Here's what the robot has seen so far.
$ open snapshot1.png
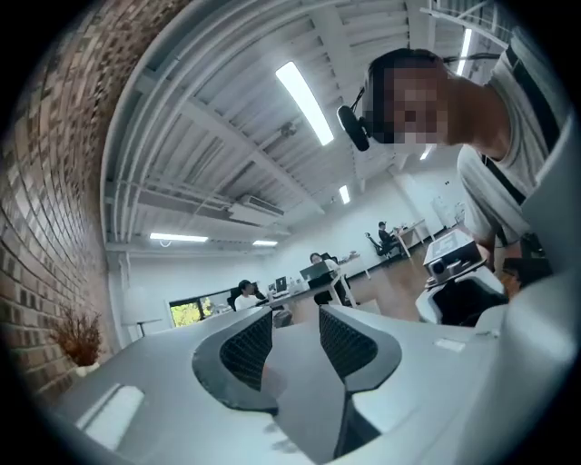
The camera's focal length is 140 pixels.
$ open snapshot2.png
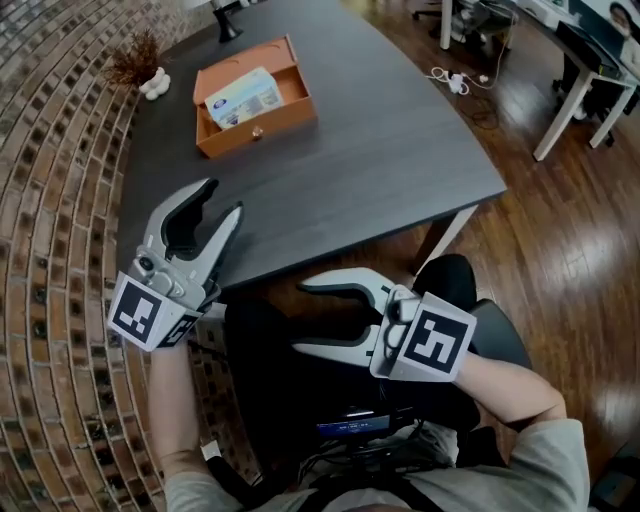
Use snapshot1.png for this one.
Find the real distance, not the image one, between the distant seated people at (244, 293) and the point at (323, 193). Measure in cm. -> roughly 327 cm
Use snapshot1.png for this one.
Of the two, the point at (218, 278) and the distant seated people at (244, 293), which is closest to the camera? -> the distant seated people at (244, 293)
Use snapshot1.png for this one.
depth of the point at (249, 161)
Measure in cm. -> roughly 189 cm
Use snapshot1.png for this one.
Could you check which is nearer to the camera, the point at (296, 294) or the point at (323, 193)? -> the point at (296, 294)
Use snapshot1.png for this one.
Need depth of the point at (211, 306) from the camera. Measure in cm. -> roughly 310 cm
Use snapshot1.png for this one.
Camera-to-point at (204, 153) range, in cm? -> roughly 154 cm
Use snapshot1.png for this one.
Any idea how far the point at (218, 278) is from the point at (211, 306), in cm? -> roughly 83 cm
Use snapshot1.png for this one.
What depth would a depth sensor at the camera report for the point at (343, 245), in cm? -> roughly 395 cm
